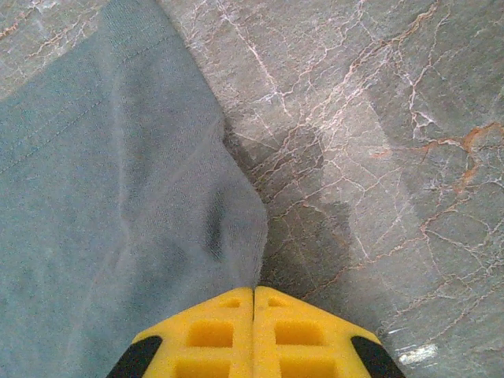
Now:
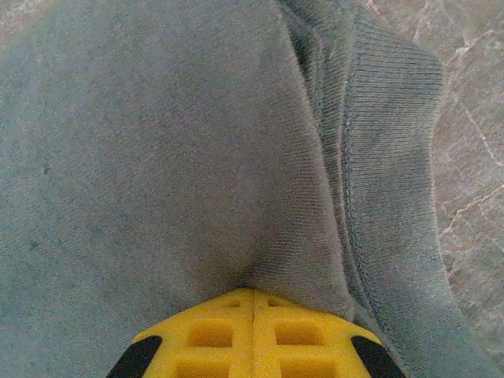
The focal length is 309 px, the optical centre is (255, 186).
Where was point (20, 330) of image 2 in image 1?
out of view
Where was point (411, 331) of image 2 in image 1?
out of view
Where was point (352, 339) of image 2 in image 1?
on the gripper
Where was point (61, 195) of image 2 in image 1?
out of view
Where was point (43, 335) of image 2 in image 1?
out of view
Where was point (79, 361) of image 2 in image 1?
out of view
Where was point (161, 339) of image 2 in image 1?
on the gripper
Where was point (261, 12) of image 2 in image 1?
out of view
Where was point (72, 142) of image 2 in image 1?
out of view
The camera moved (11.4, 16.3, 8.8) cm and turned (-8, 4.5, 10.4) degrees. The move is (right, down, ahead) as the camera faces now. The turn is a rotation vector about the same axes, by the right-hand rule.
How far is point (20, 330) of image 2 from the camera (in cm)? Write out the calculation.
Same point in image 1: out of view, so can't triangulate
Depth by eye: about 9.6 cm
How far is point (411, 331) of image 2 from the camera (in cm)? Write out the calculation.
Same point in image 1: out of view, so can't triangulate
Depth by eye: about 8.9 cm
